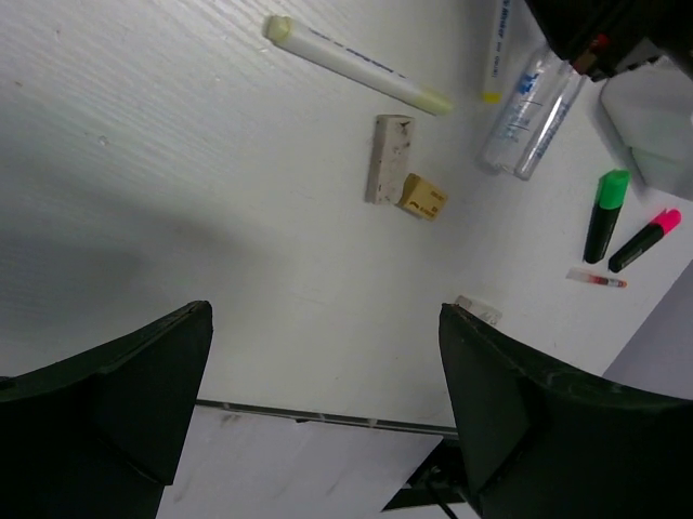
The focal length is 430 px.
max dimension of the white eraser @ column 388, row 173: 2 inches
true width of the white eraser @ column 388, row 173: 1 inch
